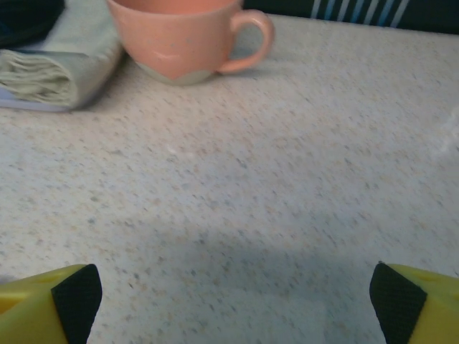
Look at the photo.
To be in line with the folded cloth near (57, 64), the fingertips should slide 5.0 inches to the left.
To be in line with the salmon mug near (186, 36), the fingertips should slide 1.4 inches to the left.
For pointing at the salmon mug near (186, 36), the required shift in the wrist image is up.
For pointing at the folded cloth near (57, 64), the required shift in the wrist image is up.
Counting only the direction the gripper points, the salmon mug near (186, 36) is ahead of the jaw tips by 6.7 inches.
